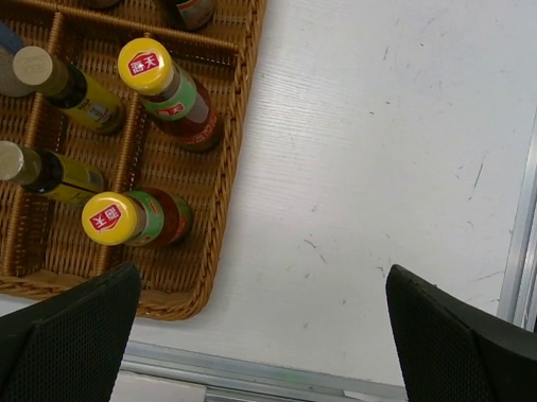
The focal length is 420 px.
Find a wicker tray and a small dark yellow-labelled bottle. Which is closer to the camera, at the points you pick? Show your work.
Wicker tray: at (9, 241), depth ≈ 38.2 cm
Small dark yellow-labelled bottle: at (68, 88), depth ≈ 31.7 cm
Compare the depths: 31.7 < 38.2
Closer to the camera: small dark yellow-labelled bottle
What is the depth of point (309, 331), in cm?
46.5
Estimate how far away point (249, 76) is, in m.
0.40
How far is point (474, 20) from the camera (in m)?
0.47
